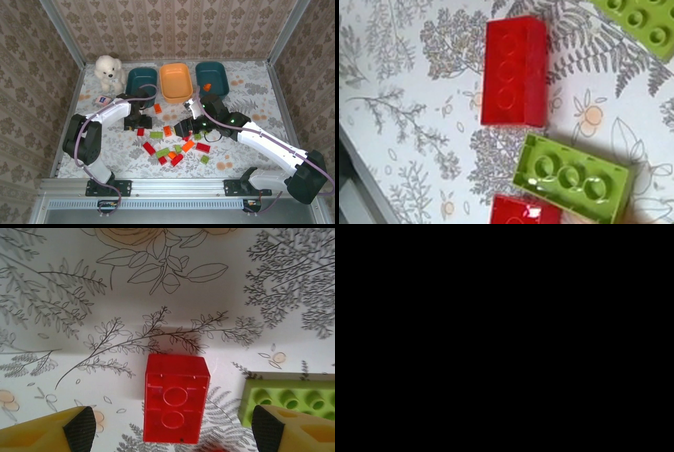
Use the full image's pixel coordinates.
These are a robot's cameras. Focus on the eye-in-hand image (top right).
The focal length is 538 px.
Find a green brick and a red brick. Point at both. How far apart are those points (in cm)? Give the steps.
Green brick: pixel (643, 6), depth ≈ 28.6 cm
Red brick: pixel (514, 73), depth ≈ 31.0 cm
Difference across the image ≈ 7.7 cm
Depth difference = 31.0 − 28.6 = 2.4 cm
Distance = √(difference across the image² + depth difference²) = √(7.7² + 2.4²) = 8.1 cm
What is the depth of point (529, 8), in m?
0.343
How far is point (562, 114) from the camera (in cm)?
31.0
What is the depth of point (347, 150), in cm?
41.6
